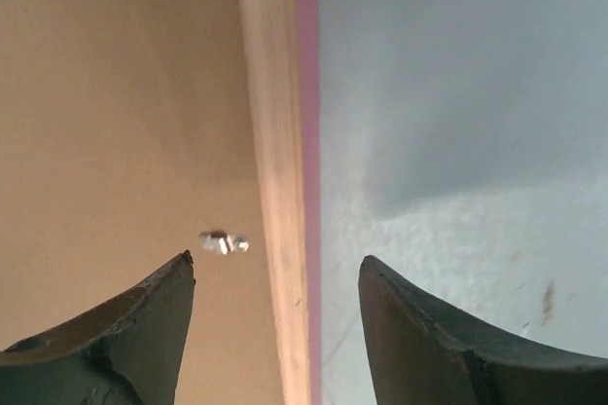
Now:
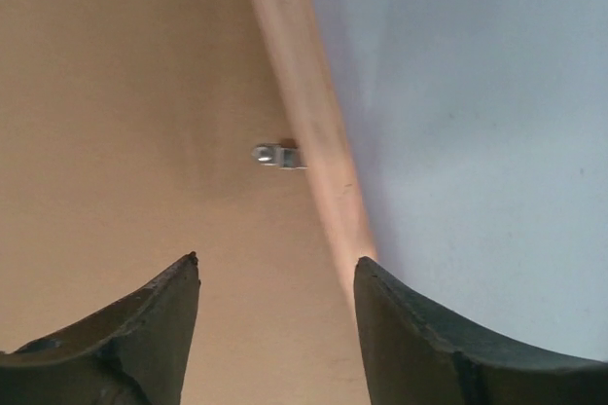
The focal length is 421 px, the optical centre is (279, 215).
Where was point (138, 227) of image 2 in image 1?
[36, 106]
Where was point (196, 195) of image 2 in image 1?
[57, 53]
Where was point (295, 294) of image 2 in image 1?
[195, 156]
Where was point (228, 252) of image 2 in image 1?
[114, 117]
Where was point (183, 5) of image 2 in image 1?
out of view
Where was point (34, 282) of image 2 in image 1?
[4, 186]
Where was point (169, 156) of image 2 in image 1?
[14, 13]
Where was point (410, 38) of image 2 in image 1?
out of view
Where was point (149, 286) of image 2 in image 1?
on the gripper
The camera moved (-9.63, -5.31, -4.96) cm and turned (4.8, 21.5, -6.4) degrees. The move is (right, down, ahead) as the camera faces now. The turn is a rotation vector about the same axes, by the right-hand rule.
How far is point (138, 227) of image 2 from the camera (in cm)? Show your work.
Same point in image 1: (36, 106)
Lens distortion: small
Without the rotation = (36, 106) rotated by (-4.8, -21.5, 6.4) degrees = (-218, 64)
Shift in x = -218 - 138 = -356 px
Pixels from centre = -218 - 279 = -497 px
Depth = (focal length * move right - pixels from centre * move ahead) / shift = (421 * (-9.63) - (-497) * (-4.96)) / (-356) = (-4054.23 - 2465.12) / (-356) = -6519.35 / (-356) = 18.3 cm
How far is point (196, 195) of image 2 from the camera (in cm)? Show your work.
Same point in image 1: (57, 53)
Lens distortion: small
Without the rotation = (57, 53) rotated by (-4.8, -21.5, 6.4) degrees = (-167, 6)
Shift in x = -167 - 196 = -363 px
Pixels from centre = -167 - 279 = -446 px
Depth = (focal length * move right - pixels from centre * move ahead) / shift = (421 * (-9.63) - (-446) * (-4.96)) / (-363) = (-4054.23 - 2212.16) / (-363) = -6266.39 / (-363) = 17.3 cm
